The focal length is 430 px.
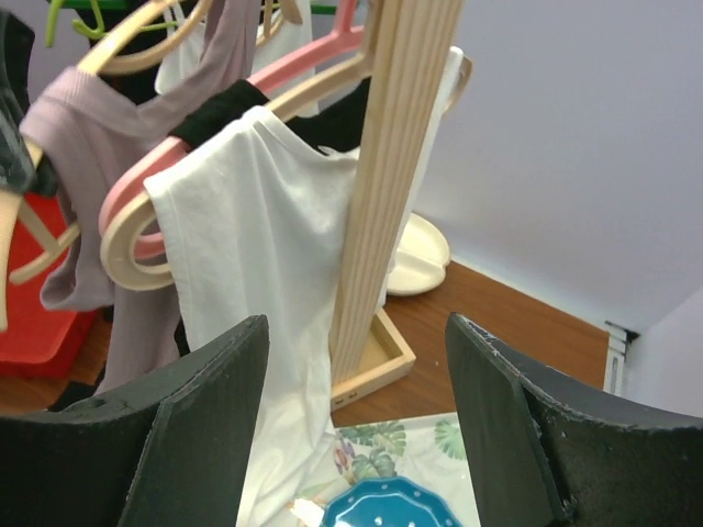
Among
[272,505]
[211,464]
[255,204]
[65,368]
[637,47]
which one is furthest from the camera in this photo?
[65,368]

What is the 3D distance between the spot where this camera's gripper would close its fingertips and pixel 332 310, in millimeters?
364

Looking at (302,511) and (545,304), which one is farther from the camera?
(545,304)

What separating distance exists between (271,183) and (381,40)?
109 millimetres

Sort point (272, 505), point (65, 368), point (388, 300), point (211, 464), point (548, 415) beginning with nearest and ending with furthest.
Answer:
point (548, 415)
point (211, 464)
point (272, 505)
point (65, 368)
point (388, 300)

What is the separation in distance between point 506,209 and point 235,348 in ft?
2.42

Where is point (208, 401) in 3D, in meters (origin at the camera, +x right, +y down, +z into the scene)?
(-0.032, 0.027, 0.090)

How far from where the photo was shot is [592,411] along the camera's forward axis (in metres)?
0.07

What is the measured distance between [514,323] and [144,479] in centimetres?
77.1

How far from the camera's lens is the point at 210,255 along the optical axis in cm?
27.1

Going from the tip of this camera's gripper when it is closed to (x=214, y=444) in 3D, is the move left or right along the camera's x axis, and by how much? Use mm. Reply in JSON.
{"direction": "left", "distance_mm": 30}

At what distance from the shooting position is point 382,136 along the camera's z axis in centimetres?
29.6

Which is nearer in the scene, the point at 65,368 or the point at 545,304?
the point at 65,368

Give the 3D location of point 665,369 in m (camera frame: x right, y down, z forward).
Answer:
(0.490, 0.159, 0.685)

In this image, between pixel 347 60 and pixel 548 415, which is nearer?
pixel 548 415

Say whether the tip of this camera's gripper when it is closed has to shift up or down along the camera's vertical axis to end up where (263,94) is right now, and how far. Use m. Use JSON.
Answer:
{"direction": "up", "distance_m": 0.123}

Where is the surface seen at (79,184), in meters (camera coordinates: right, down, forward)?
(-0.175, -0.053, 0.266)

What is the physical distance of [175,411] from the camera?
7.4cm

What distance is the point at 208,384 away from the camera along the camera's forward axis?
8.9cm

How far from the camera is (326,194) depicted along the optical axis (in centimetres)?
34.6

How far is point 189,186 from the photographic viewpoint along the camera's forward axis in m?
0.23

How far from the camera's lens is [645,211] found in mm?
662

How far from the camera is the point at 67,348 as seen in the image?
1.879 ft

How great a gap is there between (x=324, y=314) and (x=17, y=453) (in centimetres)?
47.5

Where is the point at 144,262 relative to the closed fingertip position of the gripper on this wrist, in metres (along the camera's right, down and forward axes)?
(-0.134, -0.022, 0.120)

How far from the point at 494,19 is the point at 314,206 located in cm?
46.2

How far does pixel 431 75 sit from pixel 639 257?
2.008ft
